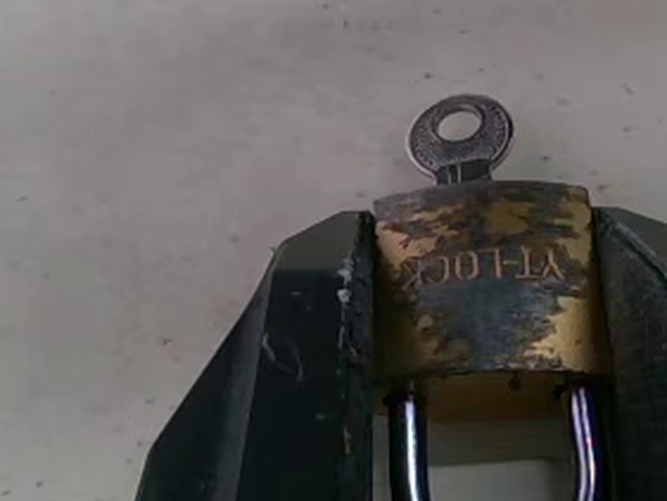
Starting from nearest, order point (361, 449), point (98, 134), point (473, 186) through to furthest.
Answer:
point (361, 449) → point (473, 186) → point (98, 134)

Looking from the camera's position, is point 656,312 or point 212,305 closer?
point 656,312

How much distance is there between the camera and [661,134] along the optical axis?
0.108m

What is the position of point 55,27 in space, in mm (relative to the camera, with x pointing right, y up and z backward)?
(-40, 32, -134)

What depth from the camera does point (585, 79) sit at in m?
0.113

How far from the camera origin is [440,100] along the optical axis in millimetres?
114

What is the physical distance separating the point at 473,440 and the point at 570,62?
49mm

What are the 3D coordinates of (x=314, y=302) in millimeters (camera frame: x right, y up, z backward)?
(-1, -4, -77)

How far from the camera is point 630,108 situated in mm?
110

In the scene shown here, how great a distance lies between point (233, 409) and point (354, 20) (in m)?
0.071

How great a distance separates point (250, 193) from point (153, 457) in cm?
4.9

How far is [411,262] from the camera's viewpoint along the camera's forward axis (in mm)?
92

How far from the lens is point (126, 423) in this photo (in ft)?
0.333

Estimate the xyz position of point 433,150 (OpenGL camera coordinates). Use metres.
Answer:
(0.011, 0.011, -0.107)

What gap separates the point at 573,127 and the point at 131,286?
2.16 inches

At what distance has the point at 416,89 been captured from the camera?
0.384 ft

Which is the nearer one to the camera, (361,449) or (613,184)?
(361,449)

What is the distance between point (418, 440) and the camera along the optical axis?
90 millimetres

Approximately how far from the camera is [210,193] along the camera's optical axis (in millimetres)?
115

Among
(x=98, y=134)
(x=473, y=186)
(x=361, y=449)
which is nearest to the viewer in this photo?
(x=361, y=449)

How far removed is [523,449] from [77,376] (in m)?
0.048
